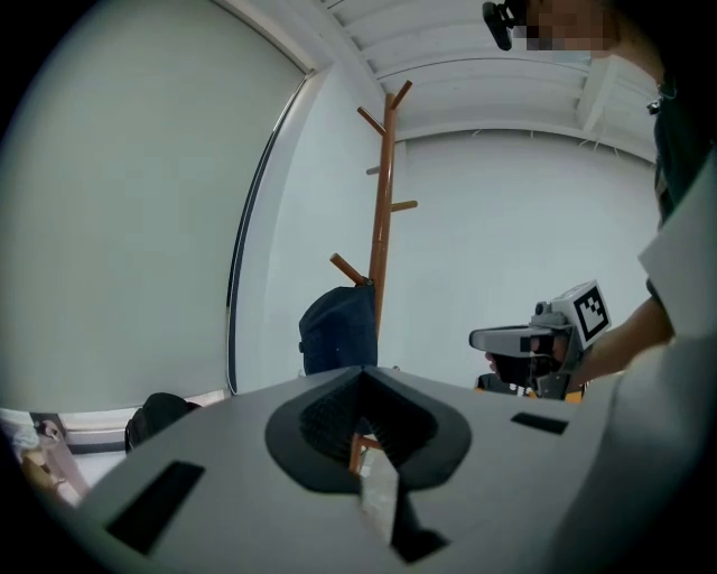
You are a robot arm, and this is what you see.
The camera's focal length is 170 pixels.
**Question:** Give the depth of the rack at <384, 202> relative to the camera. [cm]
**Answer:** about 31.6 cm

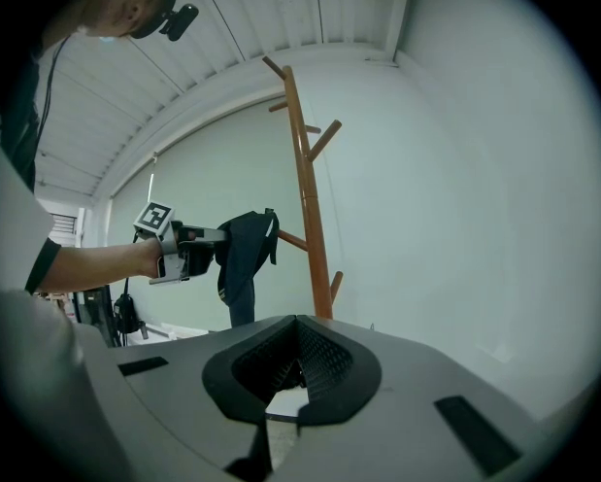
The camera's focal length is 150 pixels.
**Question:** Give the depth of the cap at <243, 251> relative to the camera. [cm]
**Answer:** about 28.5 cm

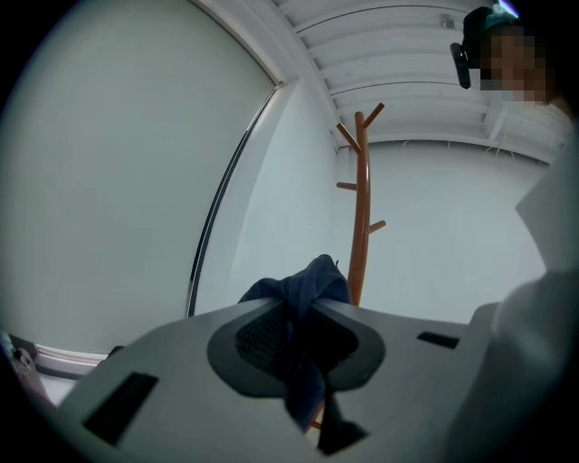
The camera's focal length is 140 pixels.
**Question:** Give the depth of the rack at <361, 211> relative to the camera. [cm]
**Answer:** about 26.9 cm

